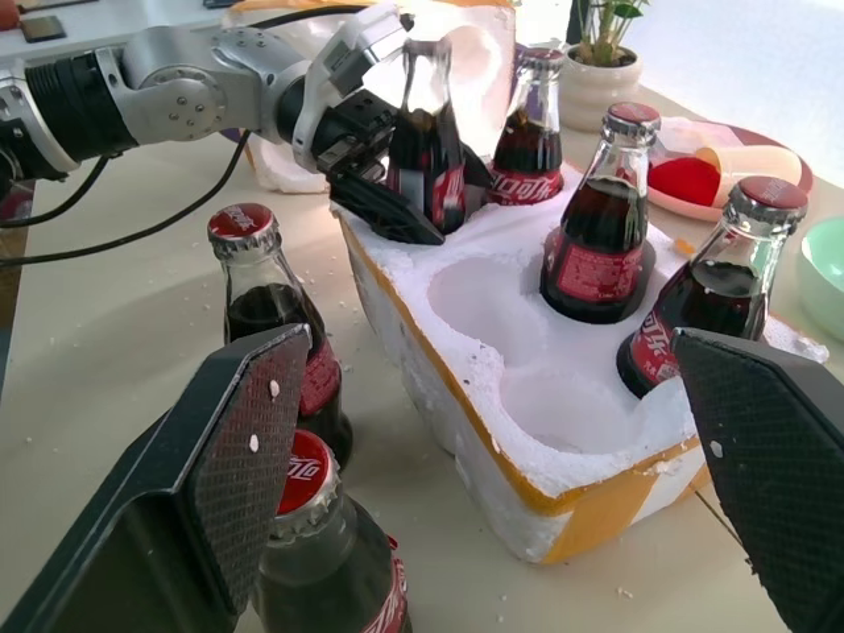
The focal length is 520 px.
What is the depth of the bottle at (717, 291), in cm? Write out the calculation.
Real span ~ 4.6 cm
Edge pixels: (682, 266), (764, 326)
Apparent span = sqrt((764 - 682)**2 + (326 - 266)**2) = 102 px
Depth = focal length * real span / apparent span = 520 * 4.6 / 102 = 23.5 cm
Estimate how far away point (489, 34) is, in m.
0.466
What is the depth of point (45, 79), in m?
0.297
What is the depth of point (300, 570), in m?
0.148
